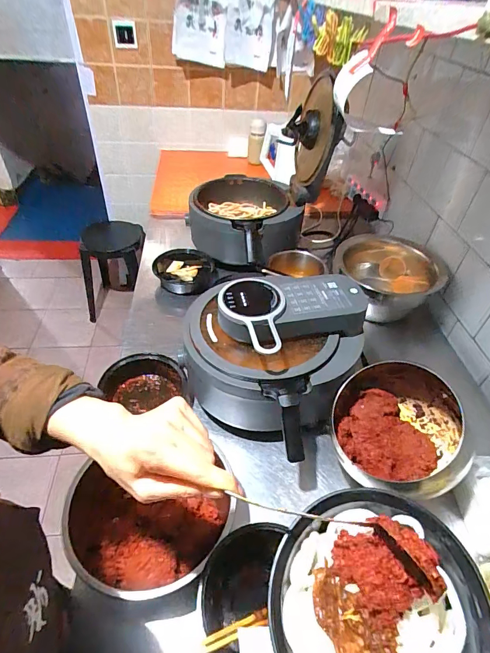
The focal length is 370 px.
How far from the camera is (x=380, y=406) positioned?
664mm

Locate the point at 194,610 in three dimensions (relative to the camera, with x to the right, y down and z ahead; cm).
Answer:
(-7.0, 39.6, 51.4)

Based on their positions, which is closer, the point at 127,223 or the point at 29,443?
the point at 29,443

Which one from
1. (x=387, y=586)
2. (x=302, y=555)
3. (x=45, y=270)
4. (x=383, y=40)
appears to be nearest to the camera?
(x=387, y=586)

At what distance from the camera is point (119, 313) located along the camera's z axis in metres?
2.164

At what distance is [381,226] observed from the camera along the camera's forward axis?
3.899 ft

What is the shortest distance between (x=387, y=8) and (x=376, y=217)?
0.875m

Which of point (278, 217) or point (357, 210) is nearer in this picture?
point (278, 217)

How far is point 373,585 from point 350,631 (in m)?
0.045

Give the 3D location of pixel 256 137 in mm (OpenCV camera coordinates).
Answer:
(50, -785, 1533)

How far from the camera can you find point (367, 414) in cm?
66.7

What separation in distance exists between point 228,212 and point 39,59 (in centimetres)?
117.4

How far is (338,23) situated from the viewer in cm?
51.9

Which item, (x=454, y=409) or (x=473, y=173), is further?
(x=473, y=173)

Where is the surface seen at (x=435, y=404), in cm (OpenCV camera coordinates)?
(33.8, 13.9, 65.5)

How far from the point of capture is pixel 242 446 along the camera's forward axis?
2.318 ft

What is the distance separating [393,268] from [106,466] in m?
0.943

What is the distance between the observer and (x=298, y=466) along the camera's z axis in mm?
687

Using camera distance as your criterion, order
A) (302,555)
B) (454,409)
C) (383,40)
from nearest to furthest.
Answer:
(302,555) → (383,40) → (454,409)

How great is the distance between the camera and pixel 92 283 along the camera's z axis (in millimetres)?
2308

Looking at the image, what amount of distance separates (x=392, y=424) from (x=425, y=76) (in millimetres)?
1104

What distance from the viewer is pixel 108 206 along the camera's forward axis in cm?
192.9

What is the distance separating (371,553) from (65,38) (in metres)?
1.931
